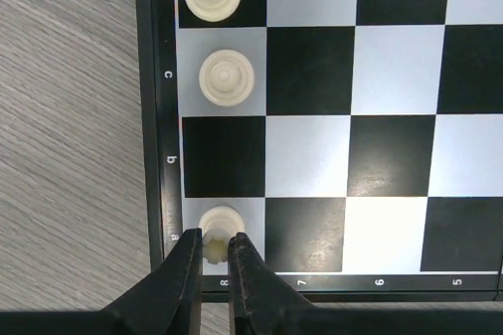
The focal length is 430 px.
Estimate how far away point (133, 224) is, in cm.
19.0
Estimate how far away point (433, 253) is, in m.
0.172
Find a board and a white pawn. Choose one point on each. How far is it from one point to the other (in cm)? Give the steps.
Board: at (424, 159), depth ≈ 16.3 cm
White pawn: at (226, 74), depth ≈ 15.2 cm
Difference in the image plane ≈ 8.1 cm
Depth difference = 16.3 - 15.2 = 1.1 cm
Total distance = sqrt(difference in the image plane^2 + depth difference^2) = sqrt(8.1^2 + 1.1^2) = 8.2 cm
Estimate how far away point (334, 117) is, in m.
0.160
